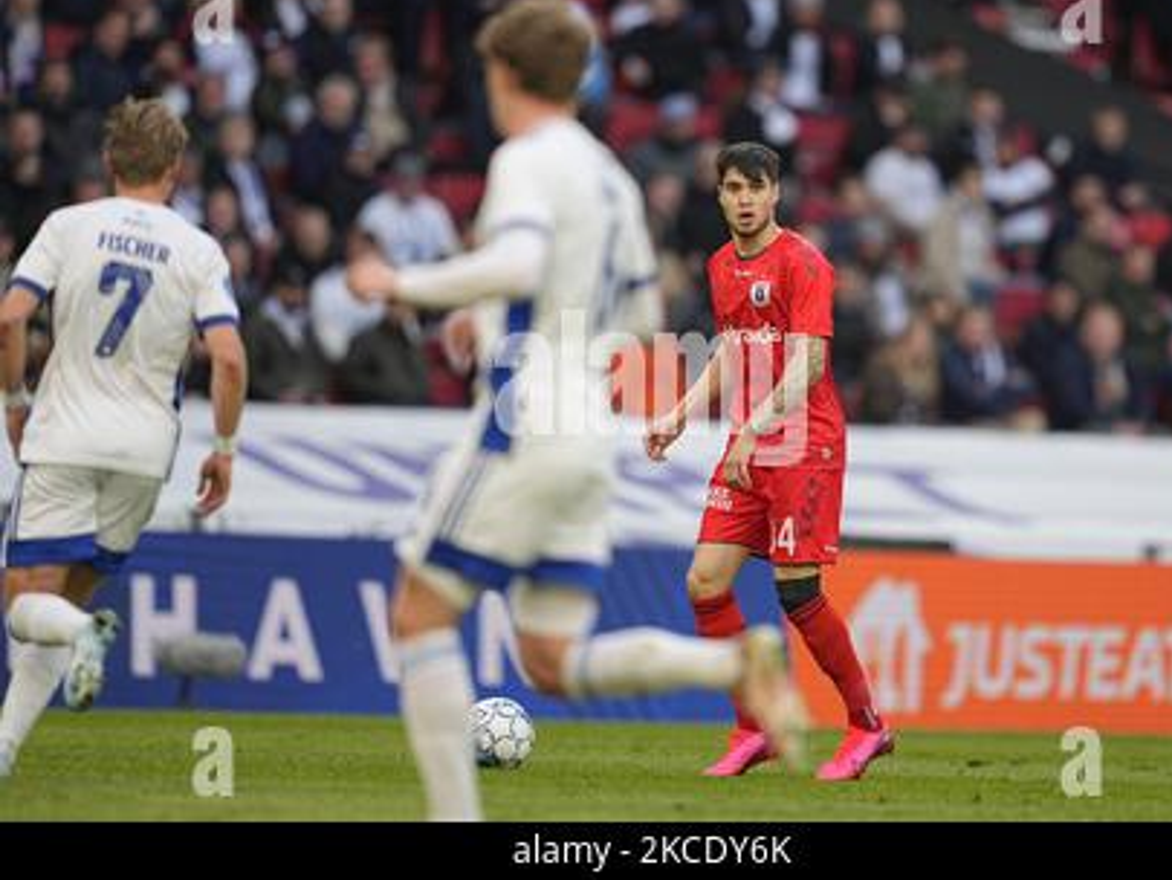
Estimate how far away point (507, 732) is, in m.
12.602
